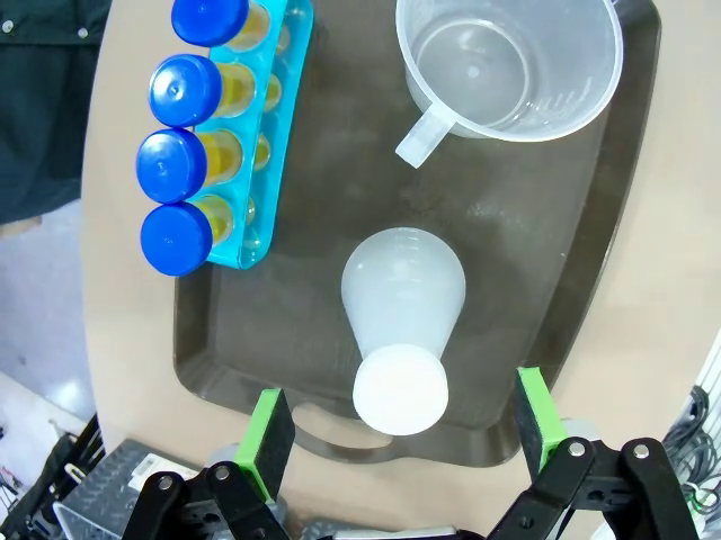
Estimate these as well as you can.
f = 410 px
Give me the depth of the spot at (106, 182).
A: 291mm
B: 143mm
A
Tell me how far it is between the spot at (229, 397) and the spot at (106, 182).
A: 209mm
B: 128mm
A
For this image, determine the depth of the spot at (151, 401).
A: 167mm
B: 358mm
B
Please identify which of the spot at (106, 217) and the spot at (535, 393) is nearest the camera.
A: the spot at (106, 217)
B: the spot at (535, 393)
B
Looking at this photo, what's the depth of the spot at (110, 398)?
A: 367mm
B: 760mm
A
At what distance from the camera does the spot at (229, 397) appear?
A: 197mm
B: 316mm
B
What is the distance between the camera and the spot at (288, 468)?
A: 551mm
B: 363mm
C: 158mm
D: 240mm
B
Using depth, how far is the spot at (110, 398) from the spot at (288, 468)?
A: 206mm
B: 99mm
A
